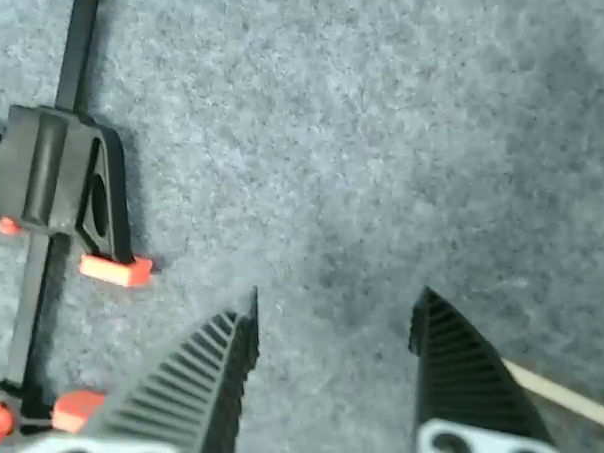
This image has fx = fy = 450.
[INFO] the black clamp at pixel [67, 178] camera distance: 5.6 inches.
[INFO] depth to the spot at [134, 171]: 6.0 inches.
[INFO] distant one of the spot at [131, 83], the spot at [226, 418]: The spot at [131, 83].
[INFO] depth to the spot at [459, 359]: 3.8 inches.
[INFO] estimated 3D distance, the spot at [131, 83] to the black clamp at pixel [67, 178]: 1.5 inches.
